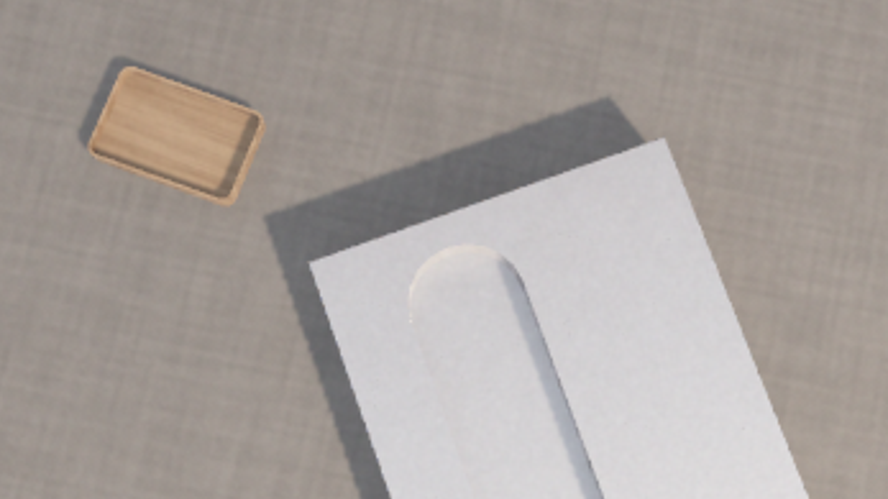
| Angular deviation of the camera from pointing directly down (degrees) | 11° |
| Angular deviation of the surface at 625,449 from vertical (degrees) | 90° |
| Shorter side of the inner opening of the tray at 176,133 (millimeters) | 45 mm |
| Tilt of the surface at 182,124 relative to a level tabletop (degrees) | 0° |
